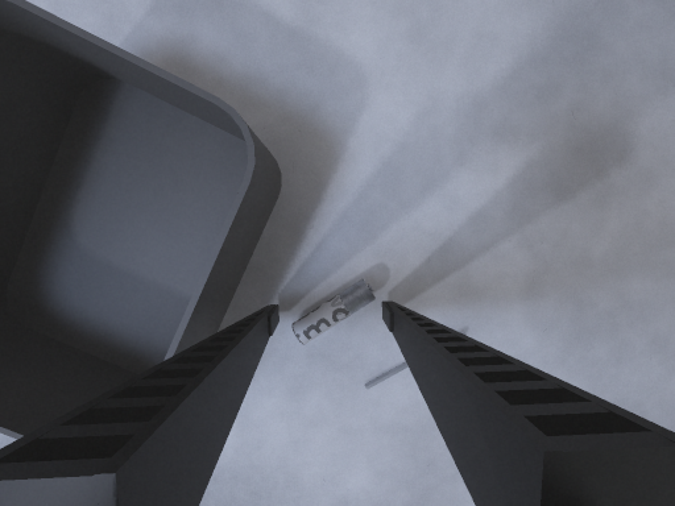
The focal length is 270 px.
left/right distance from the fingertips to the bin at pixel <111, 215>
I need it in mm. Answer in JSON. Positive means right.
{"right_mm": -125}

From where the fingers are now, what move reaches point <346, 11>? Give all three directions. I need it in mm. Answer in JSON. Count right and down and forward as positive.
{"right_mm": 9, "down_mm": -169, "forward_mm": 6}

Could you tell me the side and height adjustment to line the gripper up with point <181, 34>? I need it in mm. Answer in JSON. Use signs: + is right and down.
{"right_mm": -81, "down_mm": -155}

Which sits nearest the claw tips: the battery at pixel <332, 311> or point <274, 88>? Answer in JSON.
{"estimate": "battery at pixel <332, 311>"}

